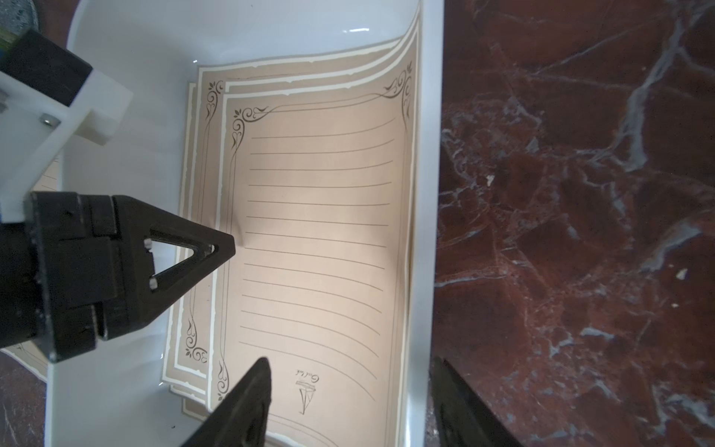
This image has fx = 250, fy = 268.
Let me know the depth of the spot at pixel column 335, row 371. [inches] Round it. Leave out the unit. 7
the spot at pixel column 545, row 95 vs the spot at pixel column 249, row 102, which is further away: spot at pixel column 249, row 102
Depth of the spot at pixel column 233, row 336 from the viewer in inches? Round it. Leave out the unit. 8
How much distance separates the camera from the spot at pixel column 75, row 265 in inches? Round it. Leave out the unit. 4
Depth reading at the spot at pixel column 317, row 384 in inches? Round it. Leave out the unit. 7
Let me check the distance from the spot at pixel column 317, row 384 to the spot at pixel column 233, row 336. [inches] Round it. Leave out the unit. 3
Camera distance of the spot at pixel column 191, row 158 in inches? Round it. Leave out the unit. 9
